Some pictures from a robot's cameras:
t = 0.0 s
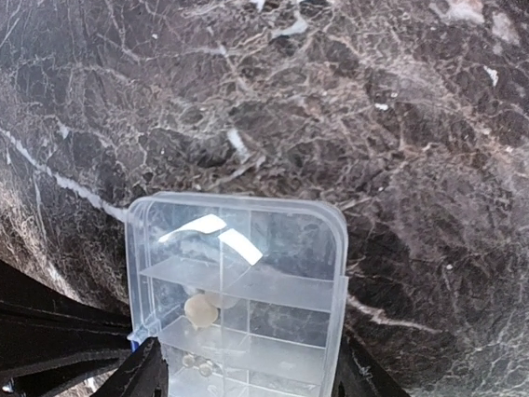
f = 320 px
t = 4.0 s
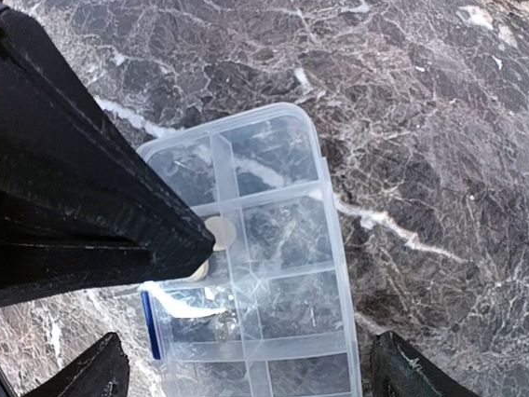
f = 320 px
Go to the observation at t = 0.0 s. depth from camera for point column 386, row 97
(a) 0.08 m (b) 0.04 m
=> a
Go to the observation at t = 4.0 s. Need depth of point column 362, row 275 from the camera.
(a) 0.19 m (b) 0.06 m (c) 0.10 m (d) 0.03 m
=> c
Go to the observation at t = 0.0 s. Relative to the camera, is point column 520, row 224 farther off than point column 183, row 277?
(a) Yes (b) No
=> b
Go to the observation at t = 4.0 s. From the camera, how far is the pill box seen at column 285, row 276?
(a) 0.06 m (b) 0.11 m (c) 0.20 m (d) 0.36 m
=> b
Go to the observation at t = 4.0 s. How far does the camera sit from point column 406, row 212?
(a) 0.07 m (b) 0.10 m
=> b
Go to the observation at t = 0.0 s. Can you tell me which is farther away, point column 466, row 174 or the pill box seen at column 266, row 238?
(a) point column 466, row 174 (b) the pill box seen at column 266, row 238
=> b
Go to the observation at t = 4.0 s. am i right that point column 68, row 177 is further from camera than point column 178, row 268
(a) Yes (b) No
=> b
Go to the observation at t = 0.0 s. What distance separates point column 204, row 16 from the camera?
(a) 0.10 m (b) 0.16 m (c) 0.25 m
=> a
